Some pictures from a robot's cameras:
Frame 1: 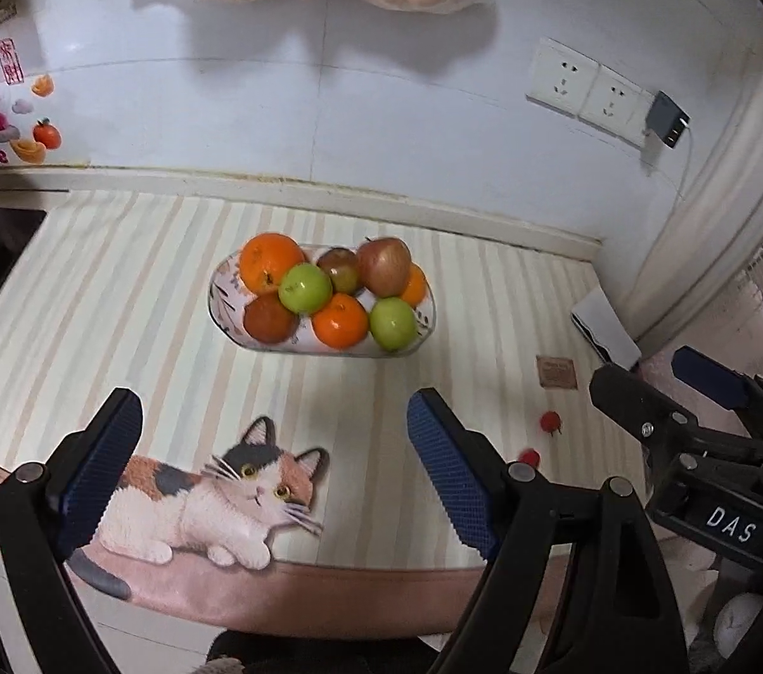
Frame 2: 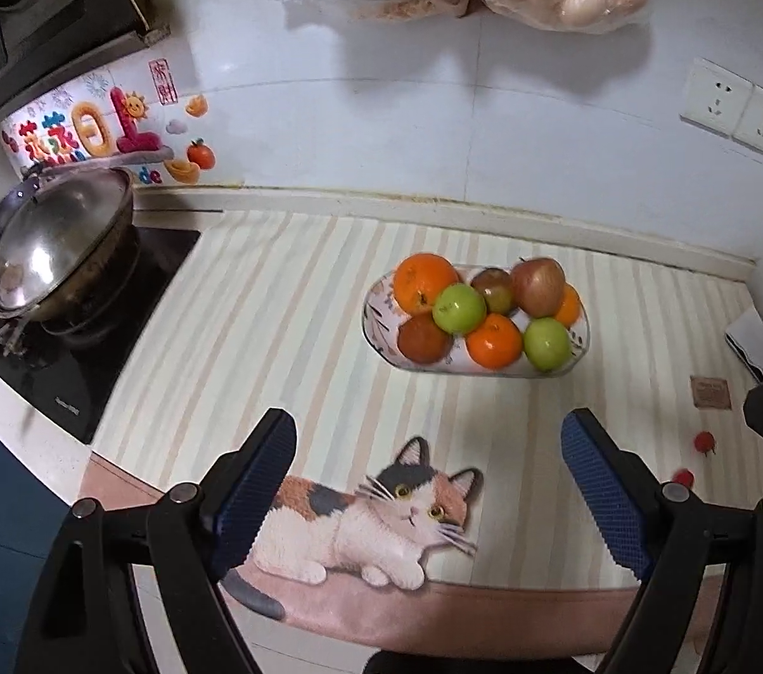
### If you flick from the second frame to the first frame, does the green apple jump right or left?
Left.

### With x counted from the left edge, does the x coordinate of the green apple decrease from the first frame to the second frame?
No.

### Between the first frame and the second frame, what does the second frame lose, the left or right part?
Right.

